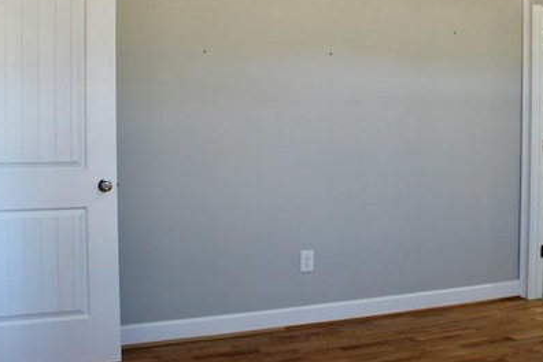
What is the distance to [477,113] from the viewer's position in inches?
174

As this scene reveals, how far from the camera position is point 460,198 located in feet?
14.5

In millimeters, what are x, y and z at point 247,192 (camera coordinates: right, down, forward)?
(-130, 64, 3909)

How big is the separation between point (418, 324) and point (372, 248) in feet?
1.70

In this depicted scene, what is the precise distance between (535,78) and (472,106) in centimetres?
48

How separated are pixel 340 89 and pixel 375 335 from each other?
141cm

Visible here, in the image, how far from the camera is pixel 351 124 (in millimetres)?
4096

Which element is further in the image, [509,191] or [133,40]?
[509,191]

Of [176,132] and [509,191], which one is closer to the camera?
[176,132]

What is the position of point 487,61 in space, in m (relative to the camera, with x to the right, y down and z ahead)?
(1.40, -0.78, 4.42)

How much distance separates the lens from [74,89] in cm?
332

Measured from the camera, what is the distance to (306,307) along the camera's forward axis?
4.08 meters

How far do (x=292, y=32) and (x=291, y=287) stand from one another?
1.45 m

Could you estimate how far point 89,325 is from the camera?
11.2 feet

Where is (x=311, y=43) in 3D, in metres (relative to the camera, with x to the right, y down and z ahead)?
(0.23, -0.79, 3.97)

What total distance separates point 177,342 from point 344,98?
1.65 m

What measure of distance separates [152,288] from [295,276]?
809 mm

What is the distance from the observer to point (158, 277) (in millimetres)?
3771

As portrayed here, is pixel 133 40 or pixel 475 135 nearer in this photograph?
pixel 133 40

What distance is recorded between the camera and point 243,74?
3.85 m

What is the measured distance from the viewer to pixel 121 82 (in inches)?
143
